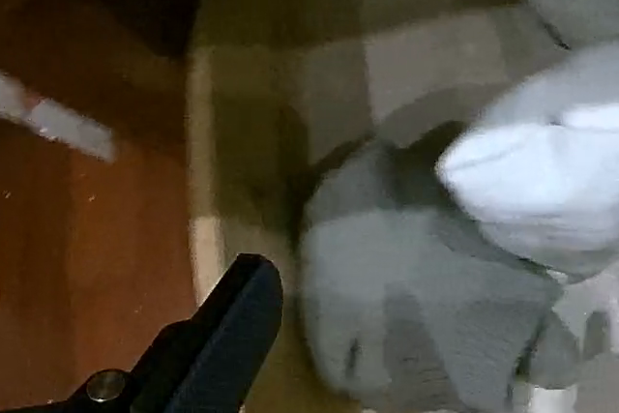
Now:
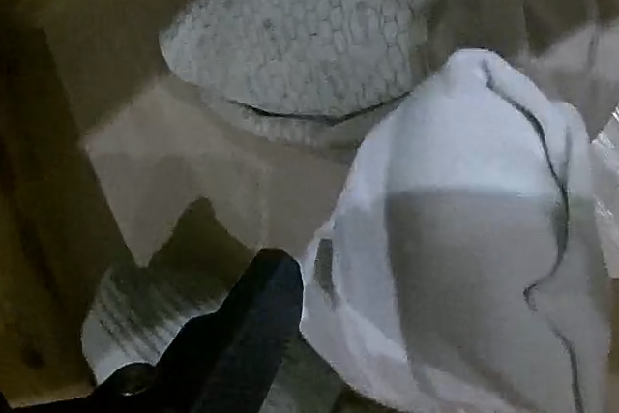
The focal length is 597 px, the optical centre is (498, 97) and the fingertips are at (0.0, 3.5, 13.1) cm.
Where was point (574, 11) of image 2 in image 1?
out of view
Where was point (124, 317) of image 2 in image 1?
[384, 184]
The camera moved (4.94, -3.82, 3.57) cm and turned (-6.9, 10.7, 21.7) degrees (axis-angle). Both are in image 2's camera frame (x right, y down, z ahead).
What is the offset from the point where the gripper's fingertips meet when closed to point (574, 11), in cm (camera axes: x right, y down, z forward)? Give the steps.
In image 1: out of view, so can't triangulate
Depth ≈ 14.5 cm
Right of the camera = (x - centre x) * depth / focal length = (574 - 498) * 14.5 / 597 = 1.8 cm
Down from the camera = (y - centre y) * depth / focal length = (11 - 97) * 14.5 / 597 = -2.1 cm
From the fingertips = (right, down, depth) - fingertips = (1.8, -2.1, 14.5) - (0.0, 3.5, 13.1) = (1.8, -5.6, 1.4) cm
Between the fingers? no
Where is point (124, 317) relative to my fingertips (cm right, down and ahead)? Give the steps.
In image 1: (384, 184)
Lens distortion: too large to triangulate
Depth ≈ 13.6 cm
Right of the camera ≈ -10.6 cm
Down from the camera ≈ 6.2 cm
From the fingertips = (right, down, depth) - fingertips = (-10.6, 6.2, 13.6) - (0.0, 3.5, 13.1) = (-10.6, 2.7, 0.5) cm
Between the fingers? no
